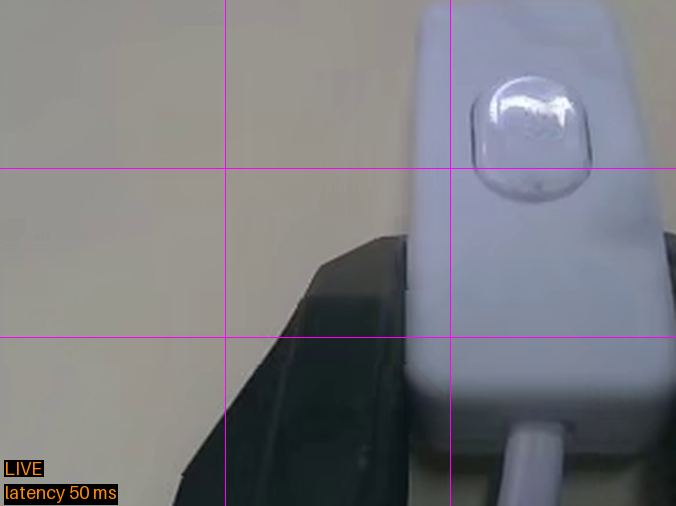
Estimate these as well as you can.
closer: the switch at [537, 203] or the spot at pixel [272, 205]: the switch at [537, 203]
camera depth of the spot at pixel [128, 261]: 0.120 metres
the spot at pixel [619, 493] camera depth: 0.081 metres
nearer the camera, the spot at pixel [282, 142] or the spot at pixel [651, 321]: the spot at pixel [651, 321]
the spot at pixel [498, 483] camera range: 0.084 metres
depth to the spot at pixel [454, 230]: 0.085 metres
